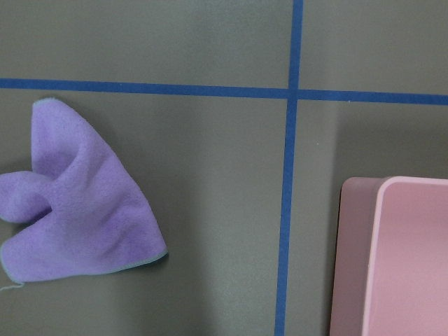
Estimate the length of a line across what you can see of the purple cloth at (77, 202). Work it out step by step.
Real span ≈ 16.7 cm
Edges: (66, 105), (86, 274)
Span in the image = √((86 - 66)² + (274 - 105)²) = 170 px
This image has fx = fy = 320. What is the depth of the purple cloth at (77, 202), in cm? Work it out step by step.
Depth = focal length × real span / span in the image = 320 × 16.7 / 170 = 31.4 cm
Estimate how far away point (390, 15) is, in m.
0.318
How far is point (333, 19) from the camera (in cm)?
31.9
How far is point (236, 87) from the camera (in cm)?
32.6
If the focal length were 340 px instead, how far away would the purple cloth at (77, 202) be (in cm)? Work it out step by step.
Depth = focal length × real span / span in the image = 340 × 16.7 / 170 = 33.4 cm
